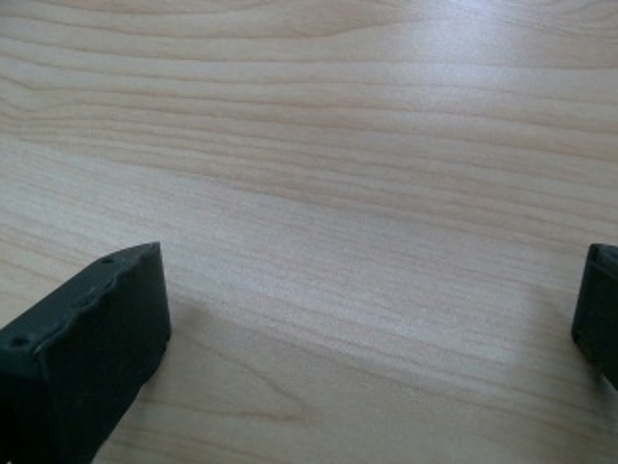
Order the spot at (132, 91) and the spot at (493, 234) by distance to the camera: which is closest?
The spot at (493, 234).
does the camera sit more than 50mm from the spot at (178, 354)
Yes.
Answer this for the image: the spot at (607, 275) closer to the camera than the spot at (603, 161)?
Yes.
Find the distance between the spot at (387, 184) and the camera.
115mm.
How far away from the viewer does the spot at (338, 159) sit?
120mm.
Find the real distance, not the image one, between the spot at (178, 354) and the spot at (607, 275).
89mm.
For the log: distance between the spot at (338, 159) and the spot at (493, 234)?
47mm.
